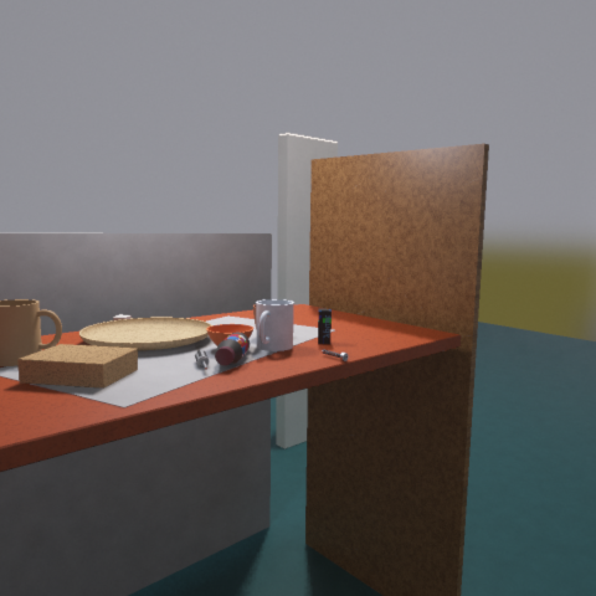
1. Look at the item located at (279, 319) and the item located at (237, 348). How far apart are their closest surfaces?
approx. 2.1 centimeters
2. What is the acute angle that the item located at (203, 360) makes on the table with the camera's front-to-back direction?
approx. 16 degrees
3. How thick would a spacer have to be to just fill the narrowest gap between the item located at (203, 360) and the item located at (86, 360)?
approx. 9.1 centimeters
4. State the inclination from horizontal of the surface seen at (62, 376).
approx. 90 degrees
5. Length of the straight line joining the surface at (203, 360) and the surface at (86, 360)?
approx. 17.6 centimeters
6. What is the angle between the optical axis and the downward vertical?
approx. 82 degrees
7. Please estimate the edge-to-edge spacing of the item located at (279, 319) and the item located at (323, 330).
approx. 5.3 centimeters
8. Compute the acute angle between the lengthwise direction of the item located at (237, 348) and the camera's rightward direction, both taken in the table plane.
approx. 82 degrees
